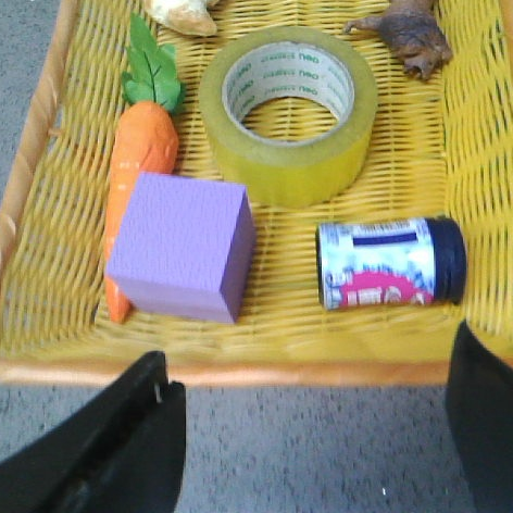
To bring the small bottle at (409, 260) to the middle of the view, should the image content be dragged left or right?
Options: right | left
left
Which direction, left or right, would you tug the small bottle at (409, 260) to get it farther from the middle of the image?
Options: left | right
right
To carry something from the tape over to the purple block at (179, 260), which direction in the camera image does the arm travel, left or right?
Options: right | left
left
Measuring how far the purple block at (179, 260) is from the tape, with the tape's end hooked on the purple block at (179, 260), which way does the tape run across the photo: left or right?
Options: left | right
right
